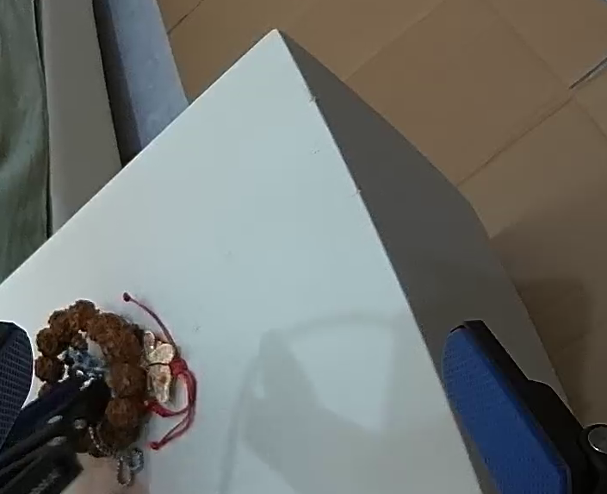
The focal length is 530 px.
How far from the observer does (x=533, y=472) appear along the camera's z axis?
81mm

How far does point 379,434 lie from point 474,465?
0.131ft

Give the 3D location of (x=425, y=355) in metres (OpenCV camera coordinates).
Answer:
(0.045, 0.040, 0.190)

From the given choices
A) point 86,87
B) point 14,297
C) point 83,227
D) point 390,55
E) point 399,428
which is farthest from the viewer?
point 86,87

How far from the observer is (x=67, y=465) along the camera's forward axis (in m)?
0.200

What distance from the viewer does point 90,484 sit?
0.918 ft

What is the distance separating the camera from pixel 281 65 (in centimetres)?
26.2

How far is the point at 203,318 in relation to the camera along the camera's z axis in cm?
25.9

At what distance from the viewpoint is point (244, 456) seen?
227 mm

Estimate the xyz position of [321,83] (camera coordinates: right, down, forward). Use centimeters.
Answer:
(1.1, -8.5, 26.9)

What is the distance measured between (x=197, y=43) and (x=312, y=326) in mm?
970

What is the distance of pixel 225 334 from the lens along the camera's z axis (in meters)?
0.248

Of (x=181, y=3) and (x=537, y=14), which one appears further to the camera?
(x=181, y=3)

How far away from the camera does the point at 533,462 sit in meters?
0.081

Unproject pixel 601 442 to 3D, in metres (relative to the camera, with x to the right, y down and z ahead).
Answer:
(0.053, 0.035, 0.078)

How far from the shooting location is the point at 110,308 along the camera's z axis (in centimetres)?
30.3

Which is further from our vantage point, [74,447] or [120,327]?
[120,327]

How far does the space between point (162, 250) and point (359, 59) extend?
614mm

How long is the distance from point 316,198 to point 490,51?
560 millimetres

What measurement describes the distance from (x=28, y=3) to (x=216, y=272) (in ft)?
3.231

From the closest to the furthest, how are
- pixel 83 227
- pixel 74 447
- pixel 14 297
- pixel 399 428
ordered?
pixel 399 428, pixel 74 447, pixel 83 227, pixel 14 297

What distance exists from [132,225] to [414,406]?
0.200m

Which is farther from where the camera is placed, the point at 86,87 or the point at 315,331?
the point at 86,87
